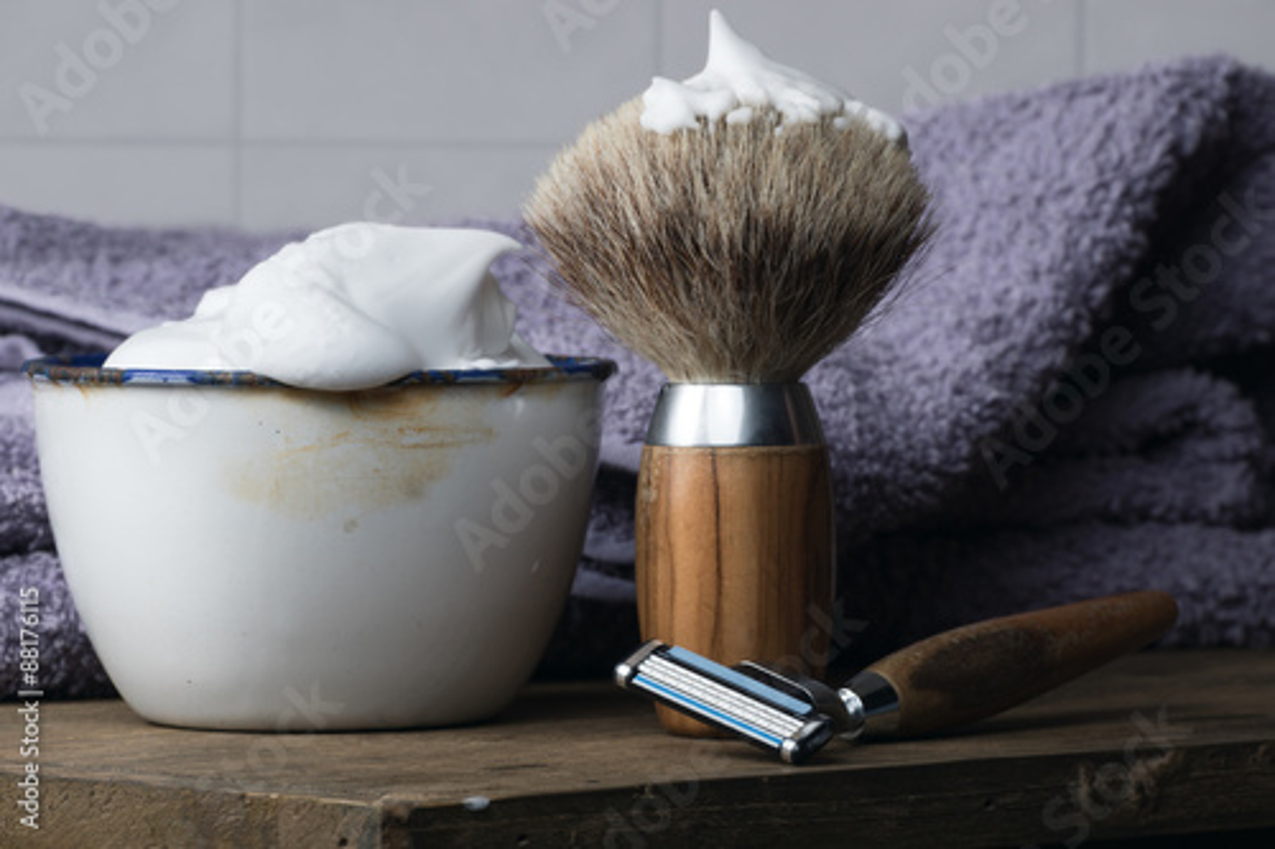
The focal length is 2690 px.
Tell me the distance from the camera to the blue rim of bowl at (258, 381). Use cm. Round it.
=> 46 cm
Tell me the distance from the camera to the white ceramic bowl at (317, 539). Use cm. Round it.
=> 47 cm
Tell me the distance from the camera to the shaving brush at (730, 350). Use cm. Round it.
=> 48 cm
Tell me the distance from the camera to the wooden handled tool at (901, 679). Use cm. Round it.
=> 47 cm
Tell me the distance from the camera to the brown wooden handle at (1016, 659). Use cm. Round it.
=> 48 cm
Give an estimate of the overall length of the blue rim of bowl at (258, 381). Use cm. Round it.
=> 10 cm
